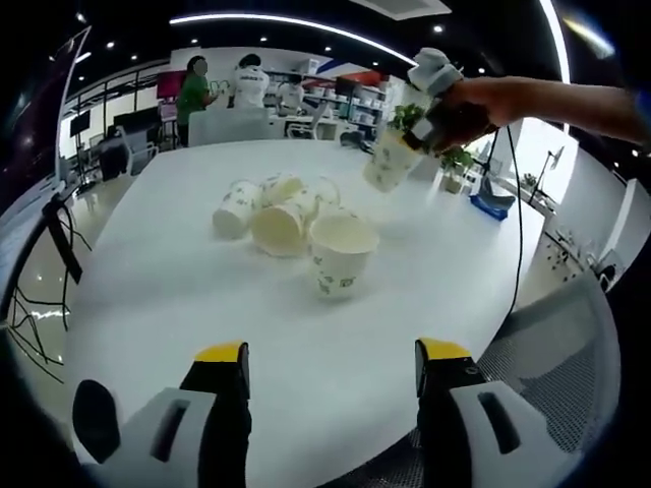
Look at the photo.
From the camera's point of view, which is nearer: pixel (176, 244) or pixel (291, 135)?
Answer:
pixel (176, 244)
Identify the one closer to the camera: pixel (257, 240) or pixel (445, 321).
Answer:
pixel (445, 321)
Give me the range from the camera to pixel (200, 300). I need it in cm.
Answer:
21.8
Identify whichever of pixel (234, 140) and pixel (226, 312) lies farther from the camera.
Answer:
pixel (234, 140)
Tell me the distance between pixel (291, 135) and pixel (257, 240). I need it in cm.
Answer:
276.8
